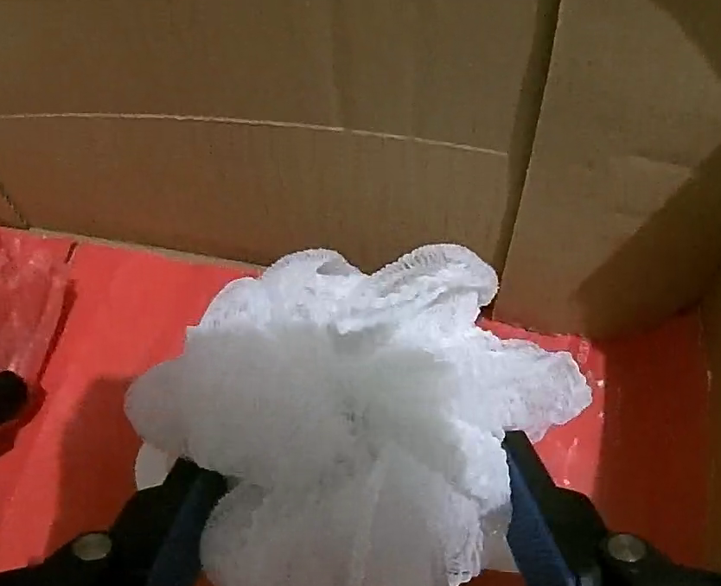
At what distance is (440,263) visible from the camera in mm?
126

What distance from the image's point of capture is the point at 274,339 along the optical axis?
114mm

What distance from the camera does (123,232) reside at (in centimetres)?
20.0

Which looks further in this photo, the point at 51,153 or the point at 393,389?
the point at 51,153

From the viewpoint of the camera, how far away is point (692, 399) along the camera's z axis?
13.5 cm

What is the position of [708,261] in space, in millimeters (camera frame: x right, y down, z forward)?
(99, -10, 129)

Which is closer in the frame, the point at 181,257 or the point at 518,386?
the point at 518,386

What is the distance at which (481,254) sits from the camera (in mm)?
156

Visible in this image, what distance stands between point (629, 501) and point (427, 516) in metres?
0.082

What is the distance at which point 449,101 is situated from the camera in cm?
11.7

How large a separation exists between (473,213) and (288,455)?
0.272 feet

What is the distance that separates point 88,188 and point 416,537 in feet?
0.547

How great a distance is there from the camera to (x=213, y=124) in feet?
0.464

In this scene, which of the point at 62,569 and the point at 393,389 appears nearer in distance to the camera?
the point at 62,569

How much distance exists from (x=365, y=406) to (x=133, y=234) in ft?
0.458

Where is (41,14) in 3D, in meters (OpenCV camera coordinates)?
(-0.090, -0.080, 0.117)

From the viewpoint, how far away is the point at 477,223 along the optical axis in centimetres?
14.7
